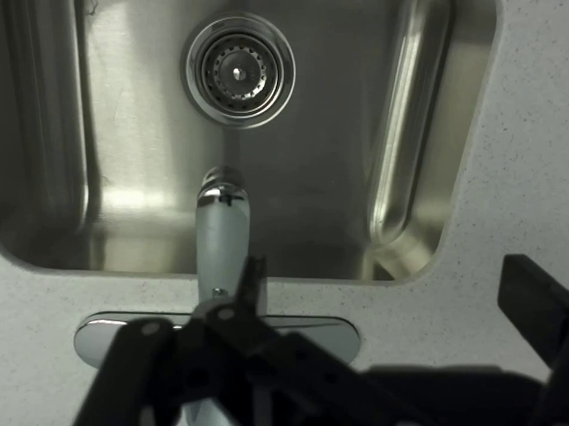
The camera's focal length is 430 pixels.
Camera distance of the spot at (26, 361)?
[A] 59.1 centimetres [B] 39.5 centimetres
Answer: B
Quick one: depth of the spot at (54, 365)?
[A] 40.0 centimetres [B] 22.6 centimetres
Answer: A
How much distance separates the camera from the spot at (80, 101)?
[A] 148.7 centimetres [B] 100.4 centimetres [C] 45.8 centimetres [D] 67.8 centimetres
Answer: C
Tell me which of the spot at (533, 248) and the spot at (274, 52) sits nearer to the lens.
[A] the spot at (274, 52) [B] the spot at (533, 248)
Answer: B
closer to camera: the spot at (170, 238) or the spot at (553, 235)?
[A] the spot at (553, 235) [B] the spot at (170, 238)
Answer: A
